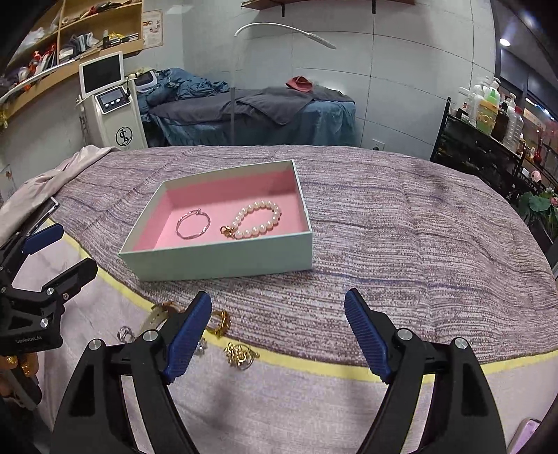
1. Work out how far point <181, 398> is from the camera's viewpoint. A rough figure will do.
Around 12 centimeters.
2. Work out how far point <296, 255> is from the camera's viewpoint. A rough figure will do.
Around 19 centimeters.
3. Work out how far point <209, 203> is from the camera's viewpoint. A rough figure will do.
Around 31 centimeters.
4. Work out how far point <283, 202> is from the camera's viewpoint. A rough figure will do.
Around 29 centimeters.
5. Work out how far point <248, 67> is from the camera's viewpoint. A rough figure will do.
Around 142 centimeters.
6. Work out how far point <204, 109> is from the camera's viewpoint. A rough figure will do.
Around 100 centimeters.
